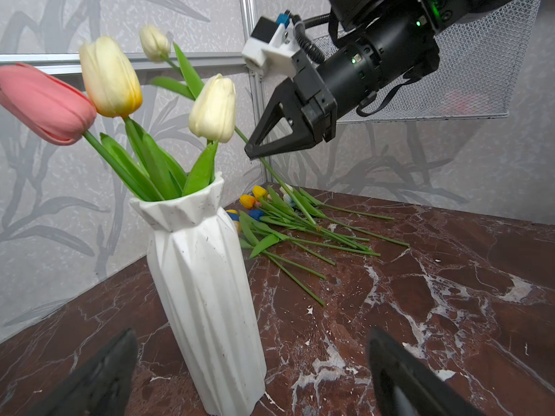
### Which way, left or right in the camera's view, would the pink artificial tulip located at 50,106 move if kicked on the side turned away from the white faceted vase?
right

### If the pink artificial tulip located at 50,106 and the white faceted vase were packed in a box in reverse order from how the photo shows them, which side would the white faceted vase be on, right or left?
left

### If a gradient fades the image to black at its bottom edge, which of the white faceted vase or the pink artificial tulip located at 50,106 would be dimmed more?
the white faceted vase

